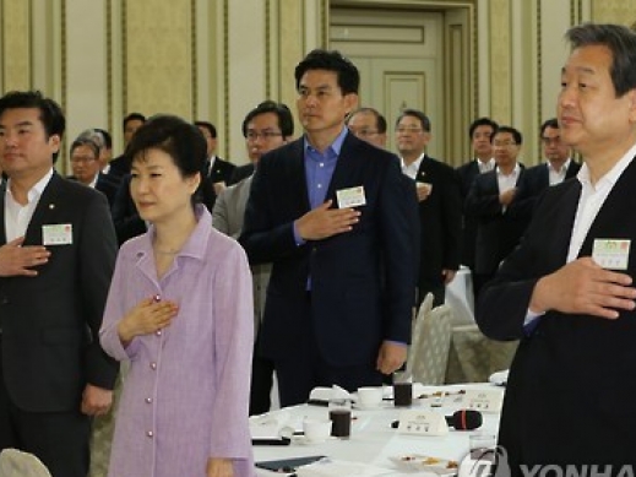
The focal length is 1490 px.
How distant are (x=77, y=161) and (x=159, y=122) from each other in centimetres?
601

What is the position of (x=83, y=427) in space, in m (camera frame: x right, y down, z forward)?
(-0.71, 0.57, 4.56)

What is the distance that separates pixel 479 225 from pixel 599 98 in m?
7.36

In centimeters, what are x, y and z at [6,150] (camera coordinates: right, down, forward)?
(-94, -27, 453)

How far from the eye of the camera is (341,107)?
15.9 ft

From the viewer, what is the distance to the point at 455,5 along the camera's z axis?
1210 cm

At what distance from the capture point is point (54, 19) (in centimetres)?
1061

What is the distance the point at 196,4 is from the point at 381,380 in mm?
6621

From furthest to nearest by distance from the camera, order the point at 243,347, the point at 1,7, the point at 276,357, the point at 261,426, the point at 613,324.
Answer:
the point at 1,7, the point at 276,357, the point at 261,426, the point at 243,347, the point at 613,324

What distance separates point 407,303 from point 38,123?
4.21ft

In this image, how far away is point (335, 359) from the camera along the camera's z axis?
4.73m

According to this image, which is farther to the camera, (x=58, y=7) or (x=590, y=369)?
(x=58, y=7)

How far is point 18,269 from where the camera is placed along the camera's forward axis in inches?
170

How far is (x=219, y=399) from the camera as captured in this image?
317 centimetres

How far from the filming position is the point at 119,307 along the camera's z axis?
3.39 m

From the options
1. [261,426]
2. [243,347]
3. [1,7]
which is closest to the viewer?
[243,347]

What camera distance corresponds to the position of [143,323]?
322 cm

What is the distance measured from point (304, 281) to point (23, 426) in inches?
39.4

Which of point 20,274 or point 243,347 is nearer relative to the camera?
point 243,347

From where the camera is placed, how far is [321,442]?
375cm

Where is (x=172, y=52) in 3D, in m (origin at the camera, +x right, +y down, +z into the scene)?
(-1.07, -1.37, 11.00)

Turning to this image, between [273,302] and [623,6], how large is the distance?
8699 mm
